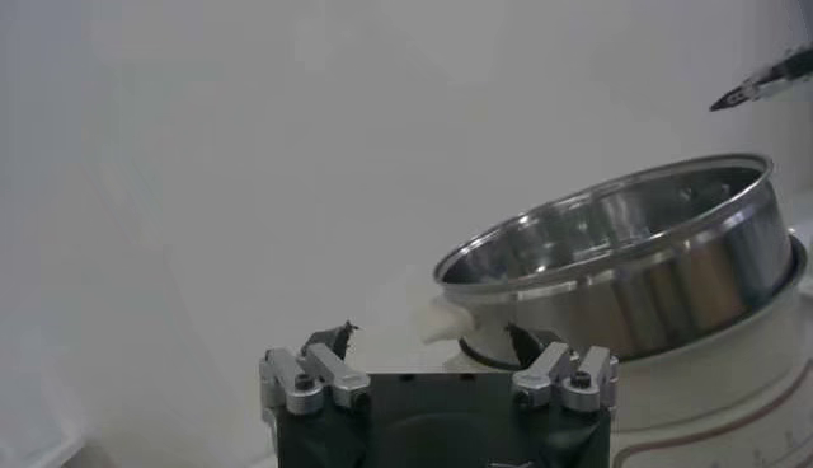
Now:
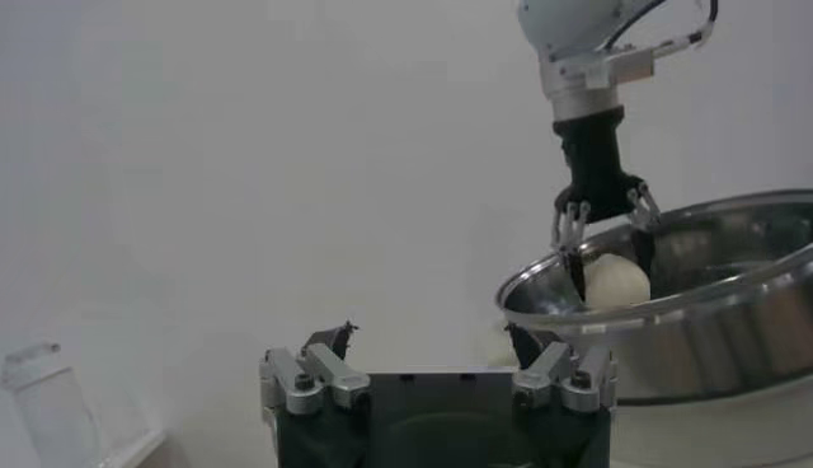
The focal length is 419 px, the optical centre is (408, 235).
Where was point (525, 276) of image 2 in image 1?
[464, 251]
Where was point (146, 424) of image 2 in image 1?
[64, 429]
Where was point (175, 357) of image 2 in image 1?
[96, 354]
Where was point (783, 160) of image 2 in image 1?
[707, 137]
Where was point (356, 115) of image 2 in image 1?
[290, 87]
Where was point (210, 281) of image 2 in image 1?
[132, 269]
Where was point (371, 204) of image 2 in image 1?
[309, 182]
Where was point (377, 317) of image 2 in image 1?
[320, 300]
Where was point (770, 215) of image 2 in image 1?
[695, 181]
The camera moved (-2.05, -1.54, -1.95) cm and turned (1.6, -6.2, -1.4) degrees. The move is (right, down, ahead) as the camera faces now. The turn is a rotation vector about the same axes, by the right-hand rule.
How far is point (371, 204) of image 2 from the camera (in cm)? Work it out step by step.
Same point in image 1: (309, 182)
Lens distortion: small
Without the rotation = (309, 182) rotated by (-1.6, 6.2, 1.4) degrees = (357, 193)
Disparity in x = 357 - 371 = -14 px
Pixels from centre = 357 - 408 = -51 px
Depth = (focal length * move right - pixels from centre * move ahead) / disparity = (419 * (-2.05) - (-51) * (-1.95)) / (-14) = (-858.95 - 99.45) / (-14) = -958.4 / (-14) = 68.5 cm
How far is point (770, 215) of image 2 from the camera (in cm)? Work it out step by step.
Same point in image 1: (695, 181)
Lens distortion: small
Without the rotation = (695, 181) rotated by (-1.6, 6.2, 1.4) degrees = (767, 197)
Disparity in y = 197 - 215 = -18 px
Pixels from centre = 197 - 235 = -38 px
Depth = (focal length * move down - pixels from centre * move ahead) / disparity = (419 * (-1.54) - (-38) * (-1.95)) / (-18) = (-645.26 - 74.1) / (-18) = -719.36 / (-18) = 40.0 cm
